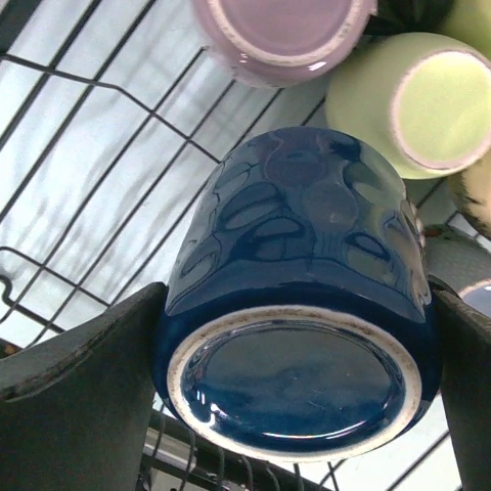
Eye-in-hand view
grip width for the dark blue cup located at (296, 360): 6.9 cm.
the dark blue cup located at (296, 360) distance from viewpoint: 11.3 cm.
